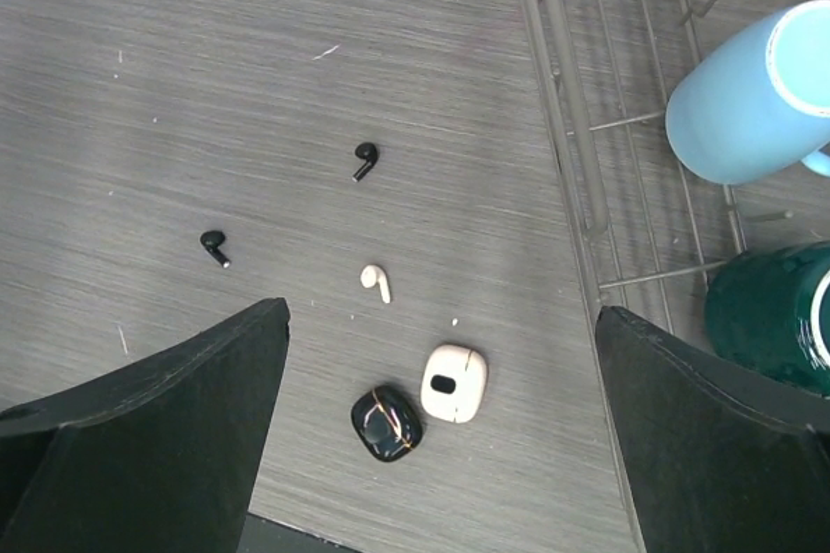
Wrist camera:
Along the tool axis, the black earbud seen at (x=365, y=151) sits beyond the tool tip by 25.0 cm.
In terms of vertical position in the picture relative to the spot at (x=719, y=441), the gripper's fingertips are further up.
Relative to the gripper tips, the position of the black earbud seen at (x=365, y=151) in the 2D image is higher.
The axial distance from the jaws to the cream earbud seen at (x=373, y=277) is 17.0 cm.
